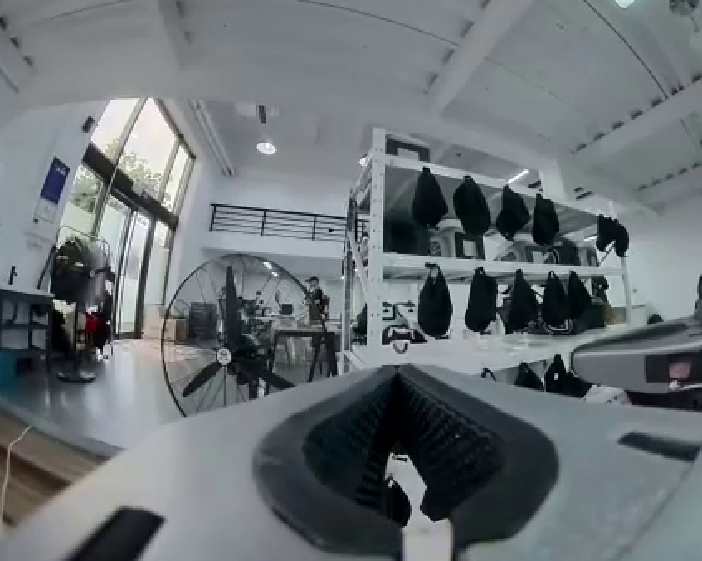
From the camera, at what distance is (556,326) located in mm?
1009

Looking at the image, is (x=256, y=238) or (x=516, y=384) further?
(x=256, y=238)

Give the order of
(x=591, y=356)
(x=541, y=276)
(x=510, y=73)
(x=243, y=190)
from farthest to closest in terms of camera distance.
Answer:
1. (x=243, y=190)
2. (x=510, y=73)
3. (x=541, y=276)
4. (x=591, y=356)

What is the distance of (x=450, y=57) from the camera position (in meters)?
1.24

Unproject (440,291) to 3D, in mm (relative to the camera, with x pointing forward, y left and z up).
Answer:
(884, -326, -45)

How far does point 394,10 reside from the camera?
967mm

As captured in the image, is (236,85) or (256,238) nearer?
(236,85)

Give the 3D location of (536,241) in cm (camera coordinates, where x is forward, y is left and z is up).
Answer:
(108.8, -97.1, 18.3)

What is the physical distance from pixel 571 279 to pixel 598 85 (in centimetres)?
177.8

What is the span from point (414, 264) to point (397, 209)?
0.35m

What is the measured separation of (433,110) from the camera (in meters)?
1.62

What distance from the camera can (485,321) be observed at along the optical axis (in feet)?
2.92

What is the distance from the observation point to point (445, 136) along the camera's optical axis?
1744 millimetres

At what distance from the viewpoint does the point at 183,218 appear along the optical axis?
5171mm

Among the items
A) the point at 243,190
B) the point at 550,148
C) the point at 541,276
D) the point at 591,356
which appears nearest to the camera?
the point at 591,356

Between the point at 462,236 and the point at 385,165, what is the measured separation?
520mm

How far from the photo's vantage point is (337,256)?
21.903ft

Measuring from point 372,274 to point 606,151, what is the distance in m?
3.03

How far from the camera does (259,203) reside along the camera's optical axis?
6.36 metres

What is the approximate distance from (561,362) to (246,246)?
21.677ft

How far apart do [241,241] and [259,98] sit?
5325mm

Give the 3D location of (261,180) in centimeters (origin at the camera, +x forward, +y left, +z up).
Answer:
(636.2, 248.6, 264.0)

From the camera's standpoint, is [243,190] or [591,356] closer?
[591,356]
